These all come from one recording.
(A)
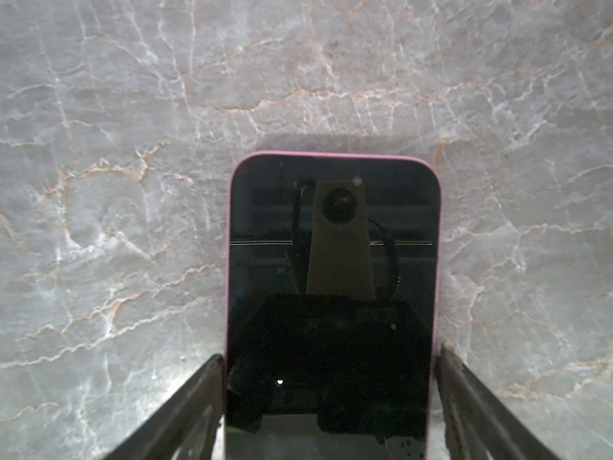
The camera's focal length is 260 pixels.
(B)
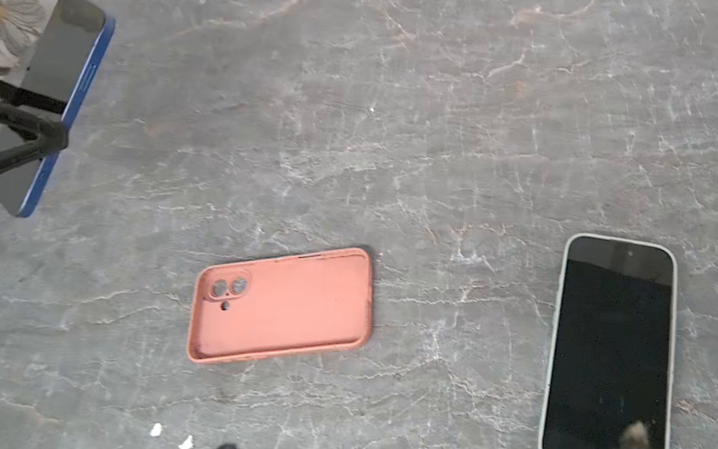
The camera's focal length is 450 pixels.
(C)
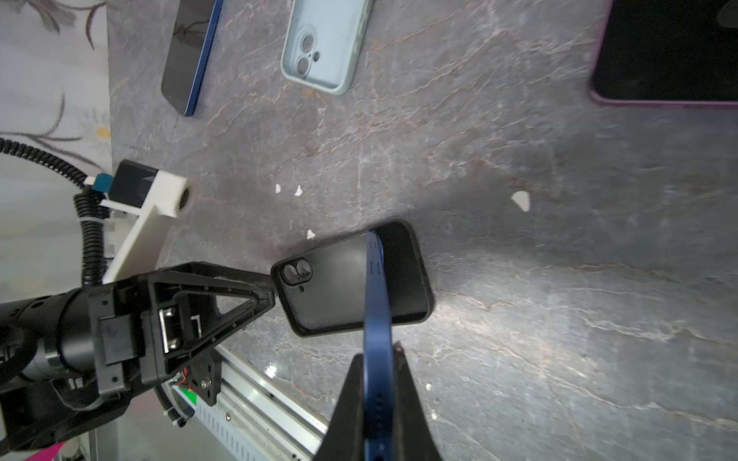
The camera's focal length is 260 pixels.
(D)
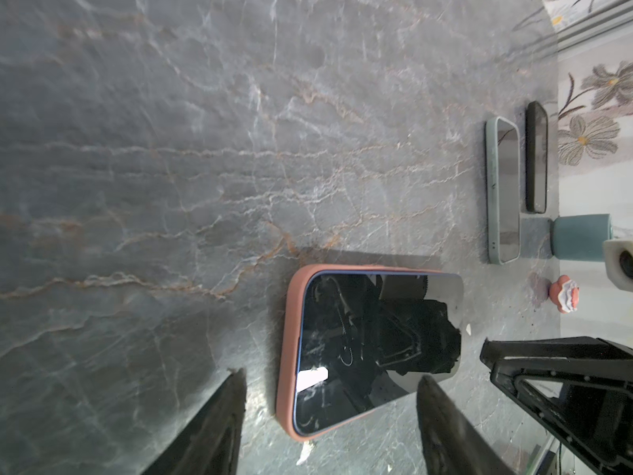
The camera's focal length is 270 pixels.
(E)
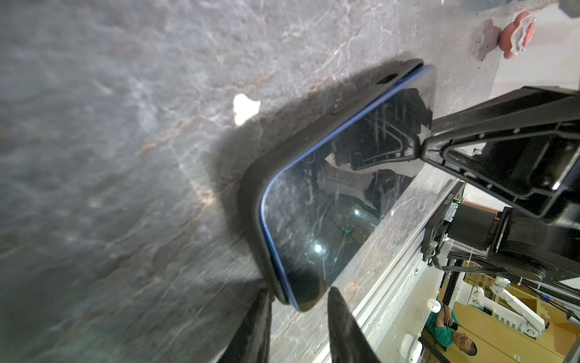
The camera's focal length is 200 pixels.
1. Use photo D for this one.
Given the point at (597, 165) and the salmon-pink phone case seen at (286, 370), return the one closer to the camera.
the salmon-pink phone case seen at (286, 370)
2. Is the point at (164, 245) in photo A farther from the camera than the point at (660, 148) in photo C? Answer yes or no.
no
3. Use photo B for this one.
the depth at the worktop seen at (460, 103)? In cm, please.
about 41.1cm
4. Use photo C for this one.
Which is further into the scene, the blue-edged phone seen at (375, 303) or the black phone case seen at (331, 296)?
the black phone case
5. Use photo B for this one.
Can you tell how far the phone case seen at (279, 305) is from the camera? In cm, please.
about 38.6cm
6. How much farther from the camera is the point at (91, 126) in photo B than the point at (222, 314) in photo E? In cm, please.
47.7cm
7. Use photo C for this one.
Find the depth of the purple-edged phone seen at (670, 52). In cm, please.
about 12.0cm
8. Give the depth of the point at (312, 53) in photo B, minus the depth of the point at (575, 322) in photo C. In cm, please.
34.7cm
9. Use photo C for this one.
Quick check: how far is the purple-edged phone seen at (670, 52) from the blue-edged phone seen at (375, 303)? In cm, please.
about 17.2cm
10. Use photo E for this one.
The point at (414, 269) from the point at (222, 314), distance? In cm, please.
about 30.6cm
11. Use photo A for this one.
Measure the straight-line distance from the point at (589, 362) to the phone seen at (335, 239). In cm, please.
about 10.5cm
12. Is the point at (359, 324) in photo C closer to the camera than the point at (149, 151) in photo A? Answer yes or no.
no
